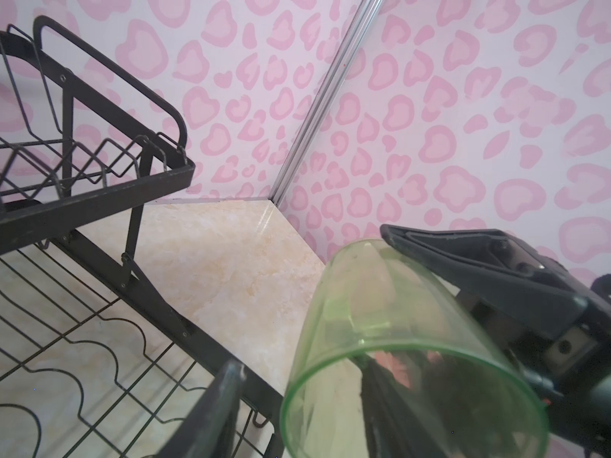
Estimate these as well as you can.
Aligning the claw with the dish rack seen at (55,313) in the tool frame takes 11.0 in to the left and 5.0 in down.
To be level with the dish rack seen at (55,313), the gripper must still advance 6.2 in.
